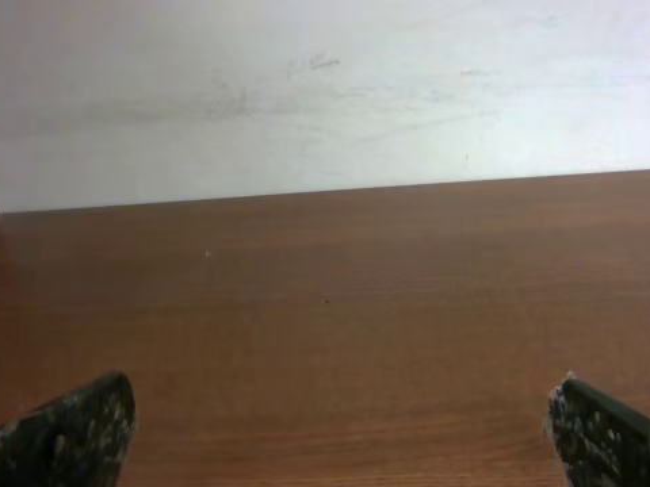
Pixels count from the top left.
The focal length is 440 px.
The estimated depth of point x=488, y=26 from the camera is 20.2 inches.
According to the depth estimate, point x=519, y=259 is 17.0 inches from the camera.
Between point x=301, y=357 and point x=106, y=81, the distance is 18.2 inches.
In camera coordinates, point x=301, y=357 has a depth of 13.7 inches.
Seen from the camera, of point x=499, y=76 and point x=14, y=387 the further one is point x=499, y=76.
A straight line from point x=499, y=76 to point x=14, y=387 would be 23.4 inches long.
